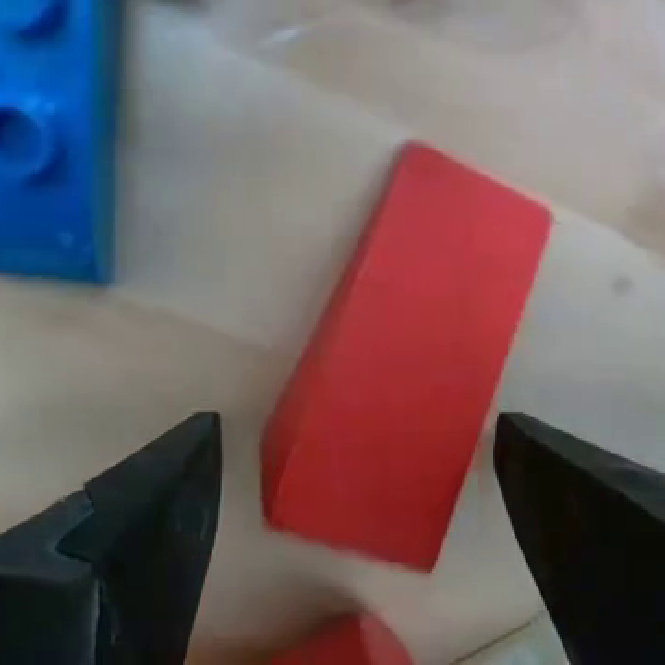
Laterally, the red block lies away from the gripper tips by 0.5 cm to the right.
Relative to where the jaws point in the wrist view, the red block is 1.9 cm up.
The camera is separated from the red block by 9.6 cm.
